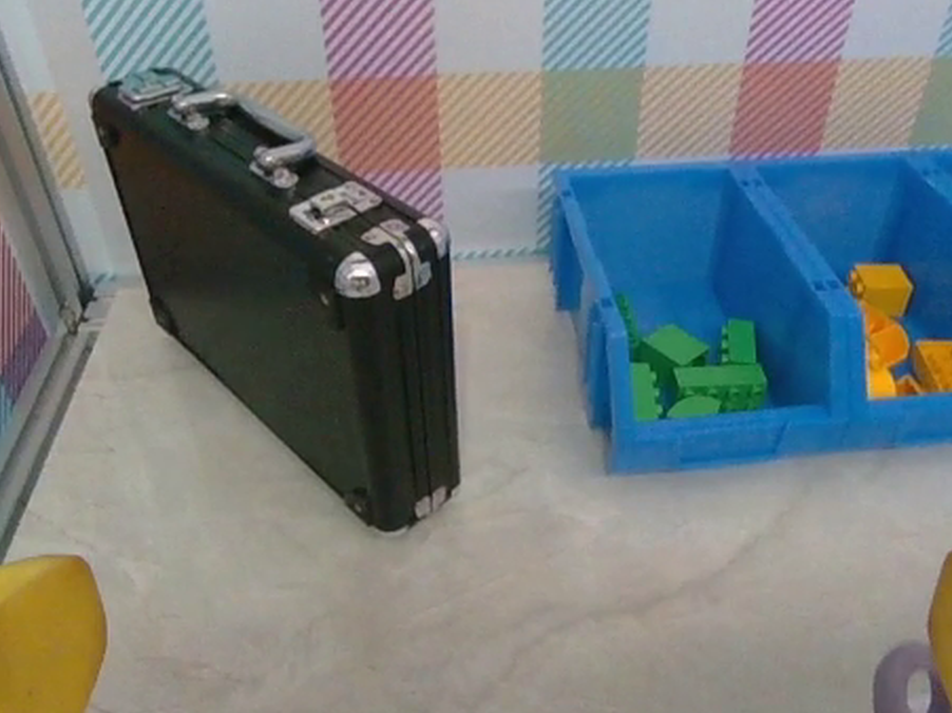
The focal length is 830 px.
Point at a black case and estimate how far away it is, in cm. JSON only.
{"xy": [292, 273], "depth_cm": 41.5}
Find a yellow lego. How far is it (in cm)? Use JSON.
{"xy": [944, 368], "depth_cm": 60.9}
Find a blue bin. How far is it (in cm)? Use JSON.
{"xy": [703, 241], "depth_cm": 68.6}
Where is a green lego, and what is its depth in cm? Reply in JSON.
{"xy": [737, 334], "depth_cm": 61.9}
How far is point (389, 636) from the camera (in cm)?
46.2
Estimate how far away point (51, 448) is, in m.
0.568
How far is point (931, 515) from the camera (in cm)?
52.9
